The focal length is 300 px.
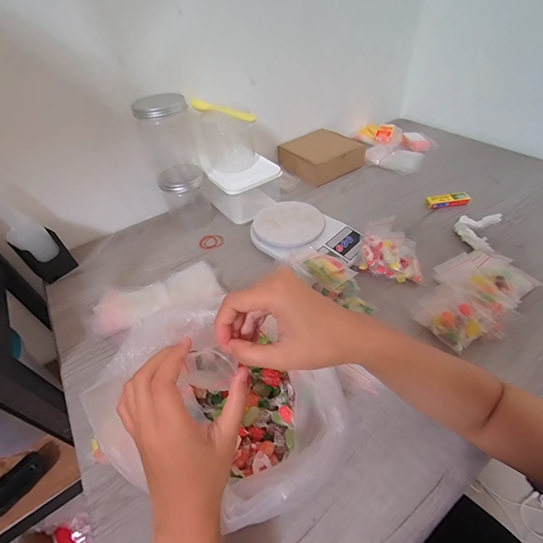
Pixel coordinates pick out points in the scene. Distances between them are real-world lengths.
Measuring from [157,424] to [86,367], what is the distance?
0.294 m

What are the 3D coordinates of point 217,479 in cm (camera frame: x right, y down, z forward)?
(-3.9, 15.1, 21.7)

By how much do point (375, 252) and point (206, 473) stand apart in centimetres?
38.6

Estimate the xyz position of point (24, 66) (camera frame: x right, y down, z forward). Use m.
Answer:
(-0.393, -0.326, 0.479)

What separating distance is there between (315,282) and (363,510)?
0.254 meters

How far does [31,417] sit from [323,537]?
397 mm

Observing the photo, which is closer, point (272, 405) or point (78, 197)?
point (272, 405)

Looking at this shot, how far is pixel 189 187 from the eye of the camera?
0.580 metres

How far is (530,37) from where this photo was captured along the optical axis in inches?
14.44

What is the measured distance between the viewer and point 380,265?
48.4 cm

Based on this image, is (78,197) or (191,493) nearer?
(191,493)

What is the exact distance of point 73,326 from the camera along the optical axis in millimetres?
474

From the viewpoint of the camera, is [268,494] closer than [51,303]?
Yes

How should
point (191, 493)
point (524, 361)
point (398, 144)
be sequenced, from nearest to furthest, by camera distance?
point (191, 493), point (524, 361), point (398, 144)

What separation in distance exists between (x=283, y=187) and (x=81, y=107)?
41.3 centimetres

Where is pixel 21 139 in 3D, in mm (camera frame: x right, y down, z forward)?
(-429, -226, 517)

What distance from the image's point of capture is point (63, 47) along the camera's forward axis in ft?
1.586

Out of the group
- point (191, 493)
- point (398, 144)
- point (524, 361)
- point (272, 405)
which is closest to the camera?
point (191, 493)

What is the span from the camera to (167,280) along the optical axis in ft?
1.681

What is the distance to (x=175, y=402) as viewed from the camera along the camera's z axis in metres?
0.200

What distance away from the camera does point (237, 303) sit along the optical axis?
0.214 m

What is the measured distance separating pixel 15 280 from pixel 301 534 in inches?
25.67

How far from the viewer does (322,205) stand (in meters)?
0.667
